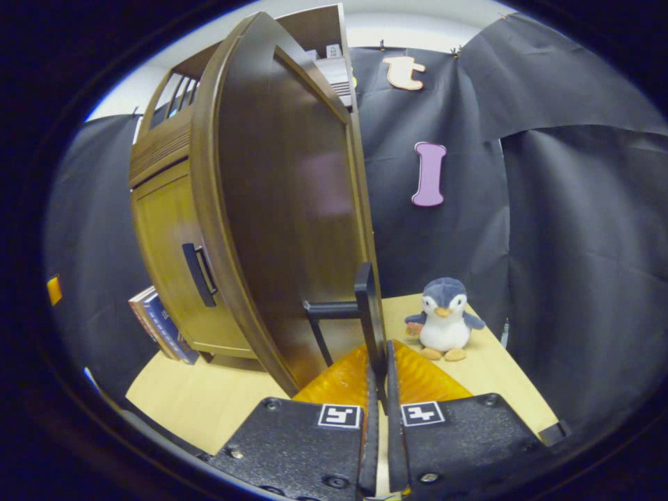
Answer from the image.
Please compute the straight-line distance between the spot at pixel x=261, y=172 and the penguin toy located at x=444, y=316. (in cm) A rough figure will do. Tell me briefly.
Best guess: 45cm.

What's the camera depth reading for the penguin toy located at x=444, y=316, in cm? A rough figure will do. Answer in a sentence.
Its depth is about 41cm.

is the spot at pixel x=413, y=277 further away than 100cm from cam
No

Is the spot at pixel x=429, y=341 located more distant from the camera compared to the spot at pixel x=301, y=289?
Yes

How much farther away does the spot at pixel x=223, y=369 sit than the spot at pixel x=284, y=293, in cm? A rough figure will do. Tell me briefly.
39cm farther.

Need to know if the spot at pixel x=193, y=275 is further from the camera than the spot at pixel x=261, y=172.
Yes

